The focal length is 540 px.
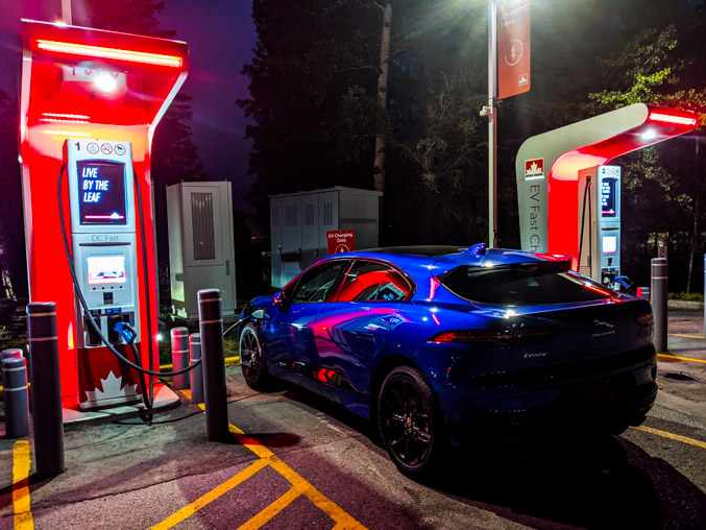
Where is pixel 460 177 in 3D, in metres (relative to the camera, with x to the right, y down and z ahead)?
(3.39, -2.75, 17.02)

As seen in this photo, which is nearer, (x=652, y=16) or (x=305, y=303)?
(x=305, y=303)

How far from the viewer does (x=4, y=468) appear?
414cm

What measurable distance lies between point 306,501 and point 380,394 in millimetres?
919

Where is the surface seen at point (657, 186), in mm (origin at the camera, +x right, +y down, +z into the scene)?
(9620, -2486, 16942)

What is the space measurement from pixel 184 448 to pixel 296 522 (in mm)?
1623

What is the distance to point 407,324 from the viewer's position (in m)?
3.73

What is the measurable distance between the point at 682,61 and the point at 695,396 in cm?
1238

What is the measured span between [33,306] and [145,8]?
2507 centimetres

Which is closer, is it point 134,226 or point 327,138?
point 134,226

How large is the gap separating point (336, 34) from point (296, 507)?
712 inches

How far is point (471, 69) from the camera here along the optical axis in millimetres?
17951

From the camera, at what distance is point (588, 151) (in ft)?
28.2

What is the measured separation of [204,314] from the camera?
14.6 feet

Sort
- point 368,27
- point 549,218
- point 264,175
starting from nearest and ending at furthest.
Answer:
point 549,218 → point 368,27 → point 264,175

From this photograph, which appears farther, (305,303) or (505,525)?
(305,303)

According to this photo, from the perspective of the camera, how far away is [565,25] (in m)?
16.4

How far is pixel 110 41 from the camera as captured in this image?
15.7 ft

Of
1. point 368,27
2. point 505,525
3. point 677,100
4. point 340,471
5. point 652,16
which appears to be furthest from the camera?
point 368,27

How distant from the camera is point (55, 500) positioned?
11.8 ft

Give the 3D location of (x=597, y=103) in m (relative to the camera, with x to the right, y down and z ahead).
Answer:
(6.67, -4.40, 14.68)

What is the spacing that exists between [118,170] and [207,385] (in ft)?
8.23

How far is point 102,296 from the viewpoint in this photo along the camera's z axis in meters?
5.41
